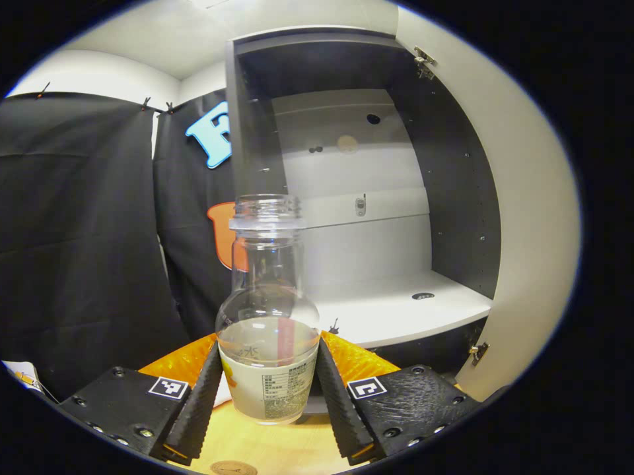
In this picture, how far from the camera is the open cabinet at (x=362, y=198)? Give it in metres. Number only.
0.493
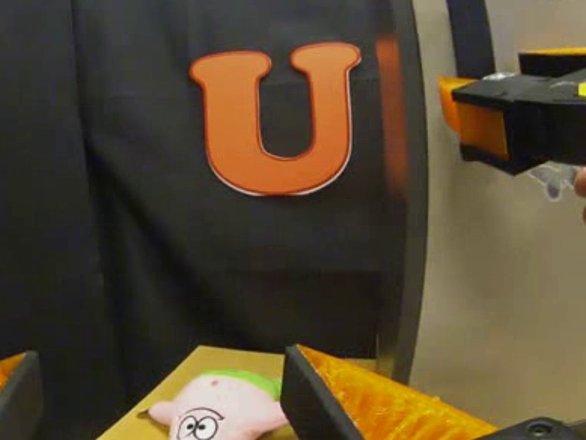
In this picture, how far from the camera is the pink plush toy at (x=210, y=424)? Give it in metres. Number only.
0.567
